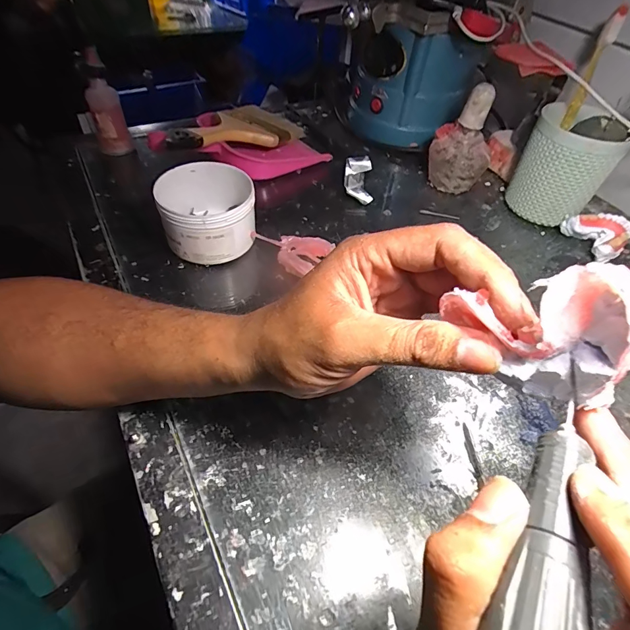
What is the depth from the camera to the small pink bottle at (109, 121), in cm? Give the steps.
Edge pixels: (97, 78), (119, 156)
Real span across the line of sight ≈ 10.3 cm
Apparent span = sqrt((119 - 97)^2 + (156 - 78)^2) = 81 px
Focal length ≈ 390 px
Depth = focal length * real span / apparent span = 390 * 10.3 / 81 = 49.6 cm
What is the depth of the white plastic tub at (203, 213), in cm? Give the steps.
Edge pixels: (203, 161), (203, 265)
Real span across the line of sight ≈ 10.6 cm
Apparent span = 265 - 161 = 104 px
Depth = focal length * real span / apparent span = 390 * 10.6 / 104 = 39.8 cm
